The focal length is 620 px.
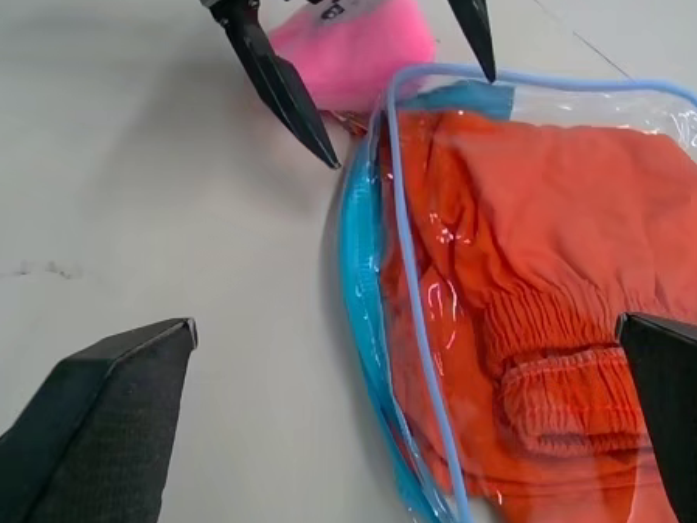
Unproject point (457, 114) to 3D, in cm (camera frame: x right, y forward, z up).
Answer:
(5.2, 28.8, 6.9)

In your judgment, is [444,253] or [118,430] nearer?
[118,430]

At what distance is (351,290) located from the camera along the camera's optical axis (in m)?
0.233

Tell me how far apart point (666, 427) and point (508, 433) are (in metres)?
0.111

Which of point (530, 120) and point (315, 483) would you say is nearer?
point (315, 483)

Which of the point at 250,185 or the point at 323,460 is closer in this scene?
the point at 323,460

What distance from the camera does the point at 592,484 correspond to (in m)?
0.181

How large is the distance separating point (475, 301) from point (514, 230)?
39 millimetres

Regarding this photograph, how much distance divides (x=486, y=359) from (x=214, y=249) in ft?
0.418

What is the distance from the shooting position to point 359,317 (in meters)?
0.226

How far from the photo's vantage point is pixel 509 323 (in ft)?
0.691

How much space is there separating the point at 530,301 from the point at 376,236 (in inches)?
2.67

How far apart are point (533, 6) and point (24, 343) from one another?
0.408 m

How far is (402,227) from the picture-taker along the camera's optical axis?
0.770 ft

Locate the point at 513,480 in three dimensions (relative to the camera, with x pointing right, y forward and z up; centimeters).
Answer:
(5.1, 18.3, -6.8)

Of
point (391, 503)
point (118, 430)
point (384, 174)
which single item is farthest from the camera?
point (384, 174)

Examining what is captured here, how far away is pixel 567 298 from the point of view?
22.0 cm

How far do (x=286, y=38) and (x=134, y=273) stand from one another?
13.5 centimetres

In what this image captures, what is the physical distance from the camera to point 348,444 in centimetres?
20.6

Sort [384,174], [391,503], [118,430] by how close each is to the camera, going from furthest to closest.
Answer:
[384,174] → [391,503] → [118,430]

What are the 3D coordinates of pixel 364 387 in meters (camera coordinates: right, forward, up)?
(0.006, 0.222, -0.046)

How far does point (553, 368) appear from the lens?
196 mm

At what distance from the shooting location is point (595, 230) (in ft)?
0.821
